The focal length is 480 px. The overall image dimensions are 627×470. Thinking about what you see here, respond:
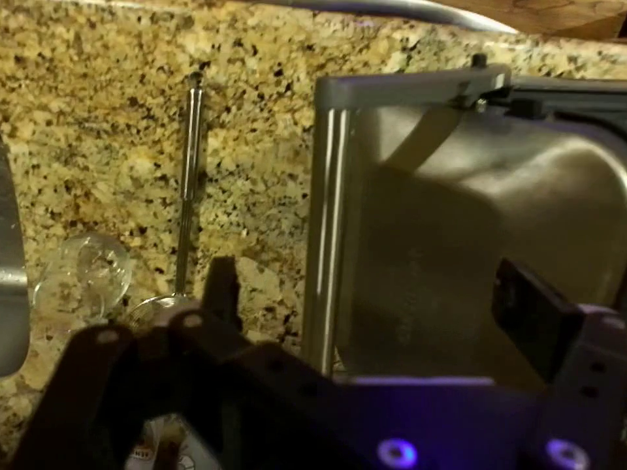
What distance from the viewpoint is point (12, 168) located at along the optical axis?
1.646ft

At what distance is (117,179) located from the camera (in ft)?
1.698

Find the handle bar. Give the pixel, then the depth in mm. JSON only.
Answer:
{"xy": [328, 228], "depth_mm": 243}

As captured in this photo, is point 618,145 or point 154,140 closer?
point 618,145

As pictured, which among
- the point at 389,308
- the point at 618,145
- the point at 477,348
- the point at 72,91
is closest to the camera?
the point at 618,145

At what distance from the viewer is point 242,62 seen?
0.486 meters

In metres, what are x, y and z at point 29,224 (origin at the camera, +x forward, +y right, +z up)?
(0.528, -0.327, 0.012)

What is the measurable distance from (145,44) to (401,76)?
32.8 centimetres

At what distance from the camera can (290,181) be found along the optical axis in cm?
53.8

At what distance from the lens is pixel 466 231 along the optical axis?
0.324 metres

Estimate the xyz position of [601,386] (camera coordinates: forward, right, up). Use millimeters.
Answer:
(91, 52, -27)

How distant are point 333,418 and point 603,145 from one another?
0.836 feet

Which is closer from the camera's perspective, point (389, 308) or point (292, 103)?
point (389, 308)

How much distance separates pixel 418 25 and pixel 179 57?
0.245 meters

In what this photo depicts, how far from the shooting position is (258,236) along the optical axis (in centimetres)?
55.9

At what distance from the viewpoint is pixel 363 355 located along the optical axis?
0.421 m

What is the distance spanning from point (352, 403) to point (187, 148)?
0.463 meters

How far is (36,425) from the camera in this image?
0.257ft
